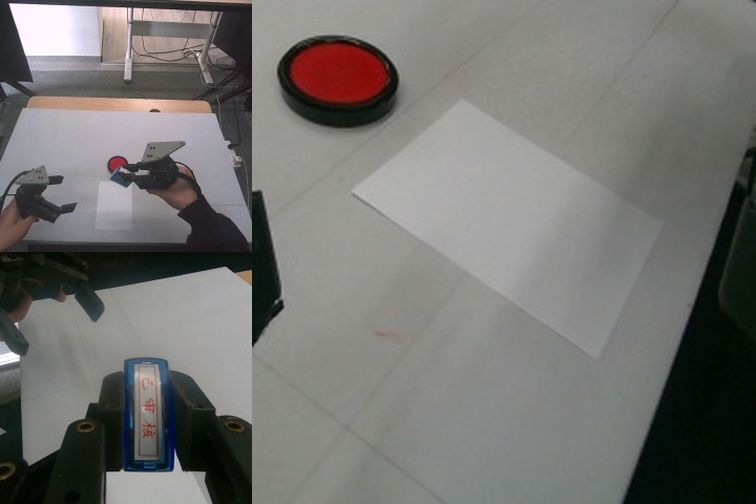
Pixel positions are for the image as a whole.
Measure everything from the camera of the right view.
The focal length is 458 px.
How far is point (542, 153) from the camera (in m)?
0.28
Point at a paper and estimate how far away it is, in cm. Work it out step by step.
Location: (517, 221)
Edges: (411, 143), (628, 291)
Span in pixels = √((628 - 411)² + (291 - 143)²) = 263 px
True span ≈ 14.7 cm
Depth = focal length × true span / span in pixels = 458 × 14.7 / 263 = 25.6 cm
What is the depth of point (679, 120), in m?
0.33
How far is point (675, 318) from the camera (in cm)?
24.0
